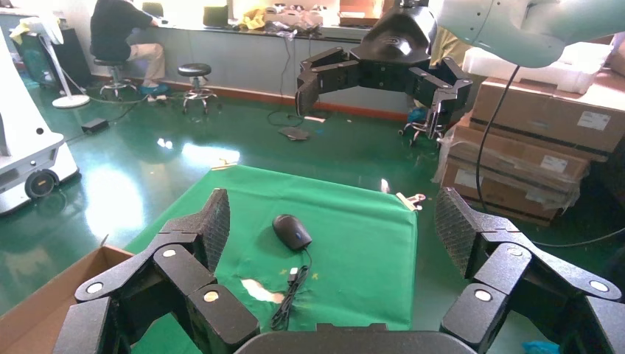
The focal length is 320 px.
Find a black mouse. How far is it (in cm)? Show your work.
Position in the image: (292, 231)
Endpoints: (280, 239), (302, 224)
Size in the image = √((302 − 280)² + (239 − 224)²) = 27 px
Real size ≈ 5.7 cm
Distance = focal length × real size ÷ size in the image = 320 × 5.7 ÷ 27 = 67.6 cm
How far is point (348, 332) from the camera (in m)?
0.072
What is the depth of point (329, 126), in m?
2.799
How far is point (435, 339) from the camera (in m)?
0.070
